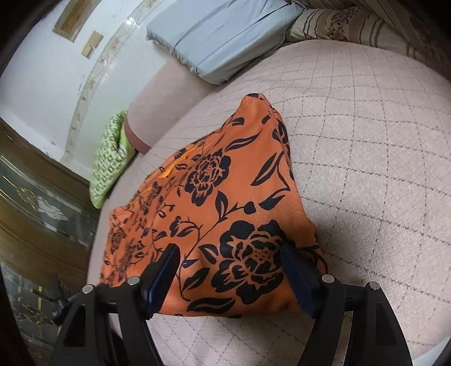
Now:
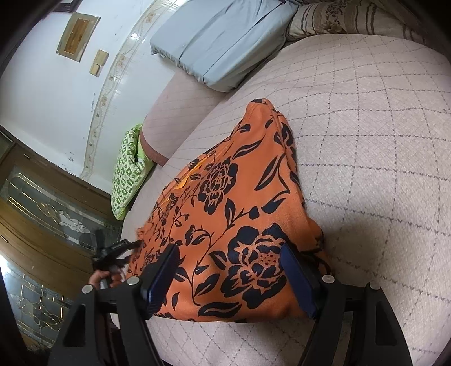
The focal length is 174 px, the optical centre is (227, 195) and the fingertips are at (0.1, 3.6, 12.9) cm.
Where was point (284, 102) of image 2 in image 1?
[278, 100]
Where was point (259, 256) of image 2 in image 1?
[254, 251]
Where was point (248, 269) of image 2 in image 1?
[241, 264]
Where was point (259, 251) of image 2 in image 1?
[254, 246]
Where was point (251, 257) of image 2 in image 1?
[245, 252]
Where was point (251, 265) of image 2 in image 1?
[244, 260]
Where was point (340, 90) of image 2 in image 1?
[337, 95]
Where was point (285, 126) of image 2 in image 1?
[280, 123]
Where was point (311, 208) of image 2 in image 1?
[304, 205]
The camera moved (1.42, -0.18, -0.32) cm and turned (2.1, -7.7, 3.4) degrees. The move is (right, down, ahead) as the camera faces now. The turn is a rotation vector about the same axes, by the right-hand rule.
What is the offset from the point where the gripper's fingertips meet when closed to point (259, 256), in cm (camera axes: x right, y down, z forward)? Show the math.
Match in image 1: (254, 251)
Lens distortion: small
Corrected for the turn = (254, 251) rotated by (-2.1, 7.7, -3.4) degrees = (283, 258)
Disparity in x = 283 - 259 = 24 px
Pixels from centre = 283 - 227 = 56 px
Depth = (focal length * move right - pixels from centre * move ahead) / disparity = (174 * 1.42 - 56 * (-0.32)) / 24 = (247.08 - (-17.92)) / 24 = 265 / 24 = 11.0 cm
Right of the camera ~ 2.2 cm
Down from the camera ~ 4.1 cm
Offset = (right, down, depth) - fingertips = (2.2, 4.1, 11.0) - (0.1, 3.6, 12.9) = (2.1, 0.5, -1.9) cm
Between the fingers? maybe
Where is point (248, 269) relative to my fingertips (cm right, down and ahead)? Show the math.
Match in image 1: (241, 264)
Lens distortion: small
Corrected for the turn = (241, 264) rotated by (-2.1, 7.7, -3.4) degrees = (270, 271)
Disparity in x = 270 - 248 = 22 px
Pixels from centre = 270 - 227 = 43 px
Depth = (focal length * move right - pixels from centre * move ahead) / disparity = (174 * 1.42 - 43 * (-0.32)) / 22 = (247.08 - (-13.76)) / 22 = 260.84 / 22 = 11.9 cm
Right of the camera ~ 1.6 cm
Down from the camera ~ 5.5 cm
Offset = (right, down, depth) - fingertips = (1.6, 5.5, 11.9) - (0.1, 3.6, 12.9) = (1.5, 1.9, -1.0) cm
Between the fingers? maybe
